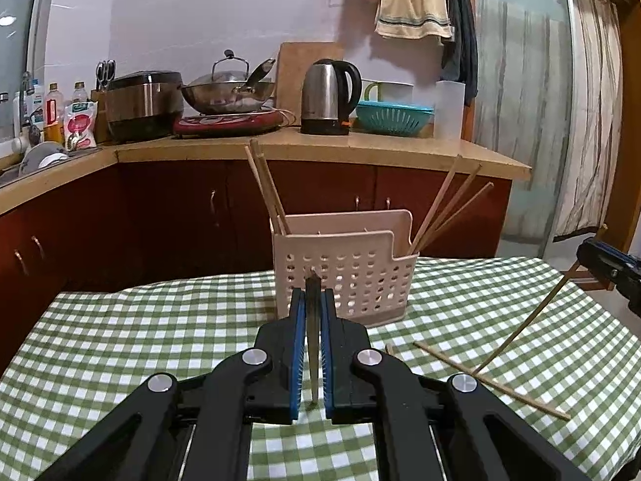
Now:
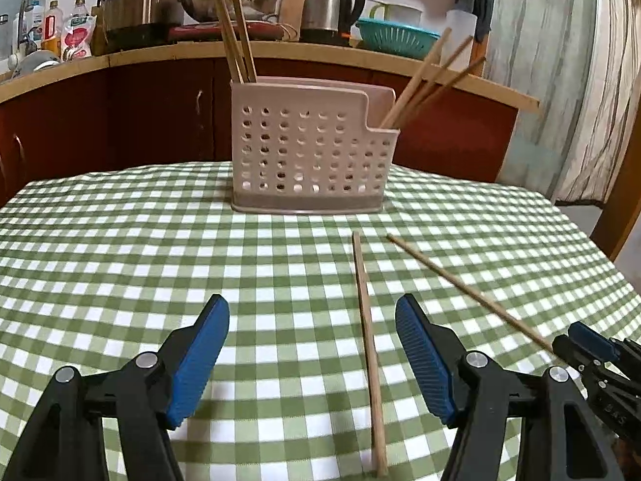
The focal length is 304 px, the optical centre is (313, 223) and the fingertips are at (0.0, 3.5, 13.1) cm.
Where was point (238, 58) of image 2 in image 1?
[274, 210]
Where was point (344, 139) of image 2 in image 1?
[374, 271]
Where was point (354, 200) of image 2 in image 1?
[383, 314]
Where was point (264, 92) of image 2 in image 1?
[304, 242]
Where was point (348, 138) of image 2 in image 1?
[378, 270]
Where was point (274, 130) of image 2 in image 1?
[315, 272]
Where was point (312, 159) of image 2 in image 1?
[348, 290]
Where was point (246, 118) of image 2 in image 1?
[289, 263]
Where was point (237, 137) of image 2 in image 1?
[281, 279]
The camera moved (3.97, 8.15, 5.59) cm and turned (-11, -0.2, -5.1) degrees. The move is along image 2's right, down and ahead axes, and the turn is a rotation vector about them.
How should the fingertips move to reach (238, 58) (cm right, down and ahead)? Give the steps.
In image 1: (274, 210)
Lens distortion: too large to triangulate
Estimated depth ≈ 24.7 cm
Right of the camera ≈ -7.0 cm
Down from the camera ≈ -15.4 cm
Offset = (right, down, depth) - fingertips = (-7.0, -15.4, 24.7) - (0.0, 3.5, 13.1) = (-7.0, -18.9, 11.6) cm
Would closing now pinch that exact spot? no
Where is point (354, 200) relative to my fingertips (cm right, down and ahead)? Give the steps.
In image 1: (383, 314)
Lens distortion: too large to triangulate
Estimated depth ≈ 35.2 cm
Right of the camera = (x - centre x) · depth / focal length = (354 - 313) · 35.2 / 304 = 4.7 cm
Down from the camera = (y - centre y) · depth / focal length = (200 - 223) · 35.2 / 304 = -2.7 cm
Offset = (right, down, depth) - fingertips = (4.7, -2.7, 35.2) - (0.0, 3.5, 13.1) = (4.7, -6.2, 22.1) cm
Would closing now pinch that exact spot? no
